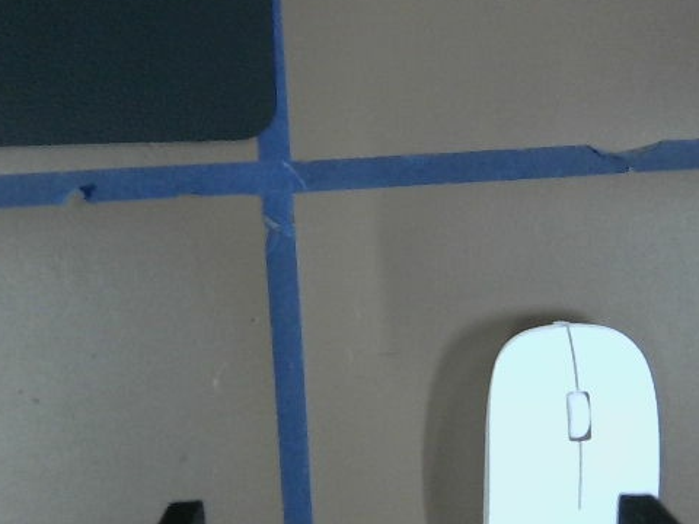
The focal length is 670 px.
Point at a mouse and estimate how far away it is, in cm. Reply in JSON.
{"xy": [573, 406], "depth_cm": 21.3}
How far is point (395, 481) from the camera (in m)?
0.235
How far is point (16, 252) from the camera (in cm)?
20.7
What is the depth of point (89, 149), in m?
0.204
